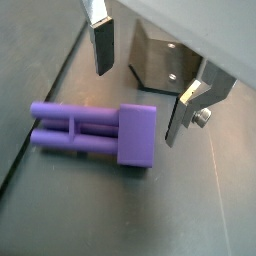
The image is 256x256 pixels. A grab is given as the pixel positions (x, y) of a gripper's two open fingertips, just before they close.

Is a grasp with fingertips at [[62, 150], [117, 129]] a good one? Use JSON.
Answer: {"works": false, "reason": "too_narrow"}

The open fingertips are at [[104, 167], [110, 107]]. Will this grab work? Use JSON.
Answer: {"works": true}

